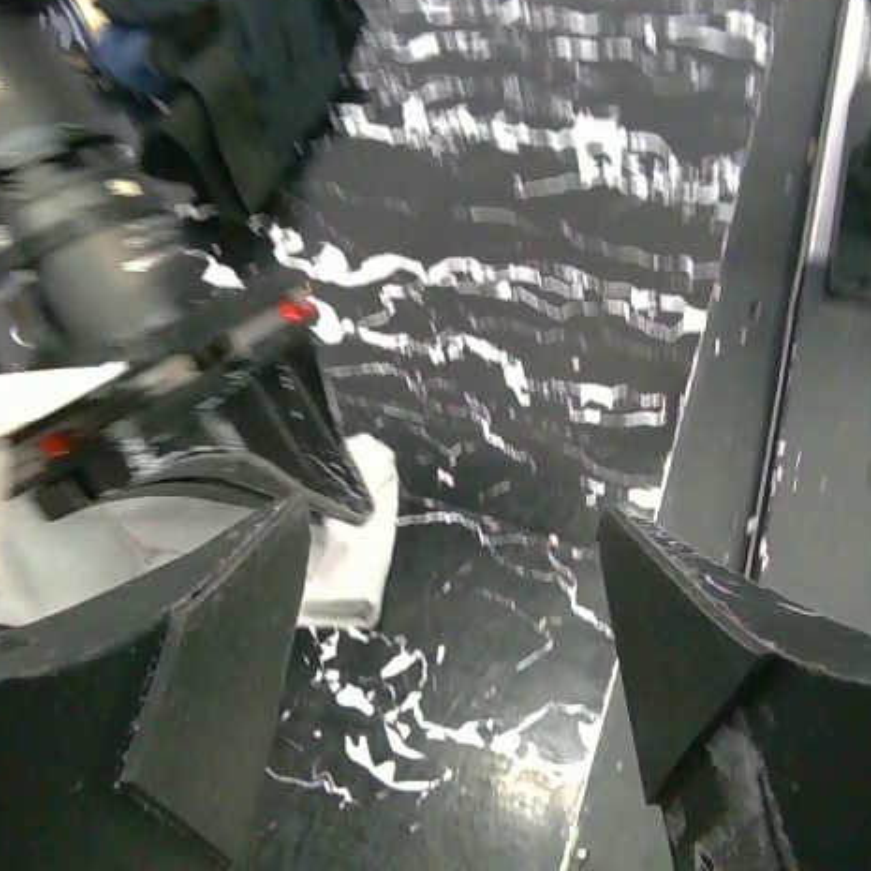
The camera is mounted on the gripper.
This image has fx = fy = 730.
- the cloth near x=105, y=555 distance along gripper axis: 7 cm.
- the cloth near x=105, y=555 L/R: Left.
